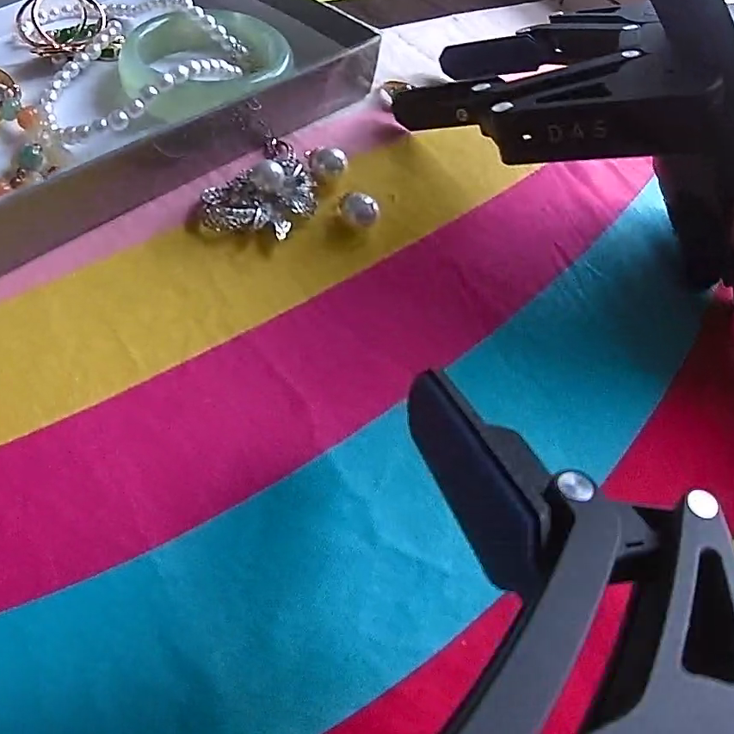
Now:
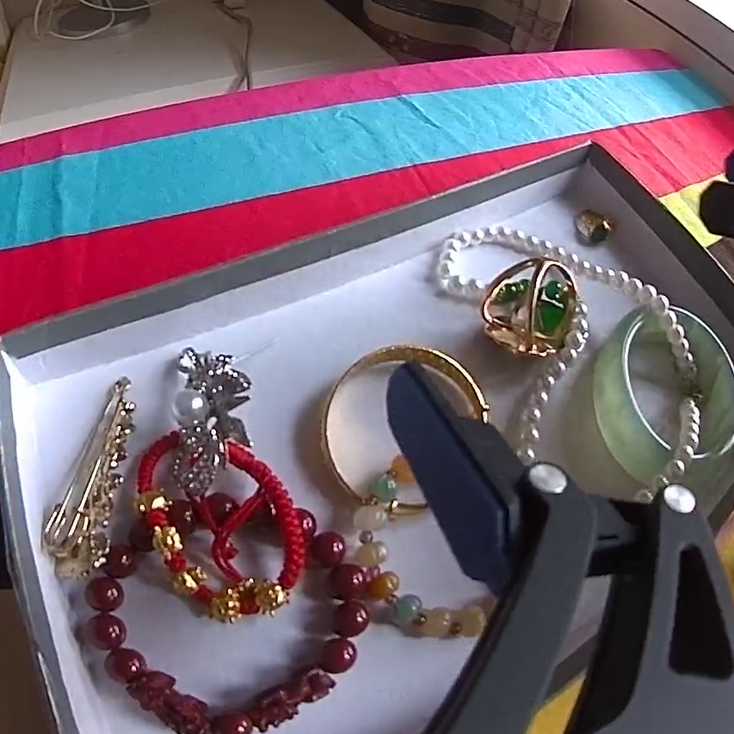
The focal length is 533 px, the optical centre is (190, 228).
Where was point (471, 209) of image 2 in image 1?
out of view
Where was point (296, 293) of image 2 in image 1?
out of view
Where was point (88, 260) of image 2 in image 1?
out of view
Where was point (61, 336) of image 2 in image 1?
out of view
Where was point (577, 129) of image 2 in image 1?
out of view
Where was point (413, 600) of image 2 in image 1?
out of view
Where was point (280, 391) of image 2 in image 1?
out of view
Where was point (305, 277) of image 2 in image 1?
out of view
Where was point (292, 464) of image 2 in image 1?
out of view
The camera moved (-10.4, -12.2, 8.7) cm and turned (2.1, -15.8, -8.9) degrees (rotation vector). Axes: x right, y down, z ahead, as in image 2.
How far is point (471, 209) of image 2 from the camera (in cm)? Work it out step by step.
Match in image 1: out of view, so can't triangulate
Estimated depth ≈ 20.6 cm
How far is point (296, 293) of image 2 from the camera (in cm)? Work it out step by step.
Match in image 1: out of view, so can't triangulate
Estimated depth ≈ 19.9 cm
